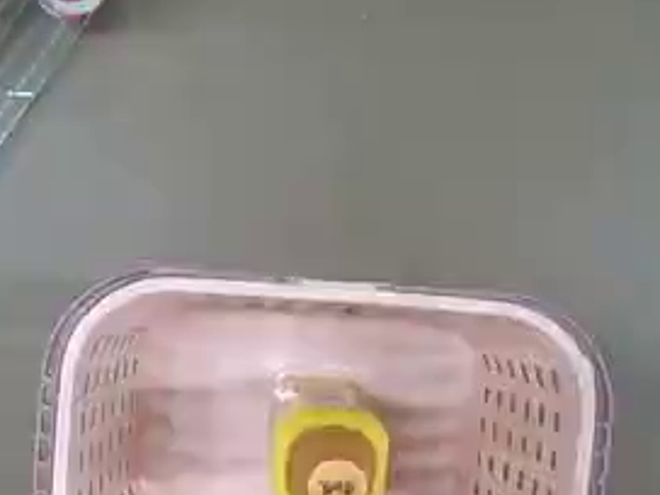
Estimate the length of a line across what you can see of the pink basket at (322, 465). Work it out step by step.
Actual size ~ 29.5 cm
Endpoints: (41, 447), (600, 484)
Apparent size = sqrt((600 - 41)**2 + (484 - 447)**2) = 560 px
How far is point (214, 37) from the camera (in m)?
0.64
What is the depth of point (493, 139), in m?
0.65
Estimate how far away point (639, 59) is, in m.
0.64
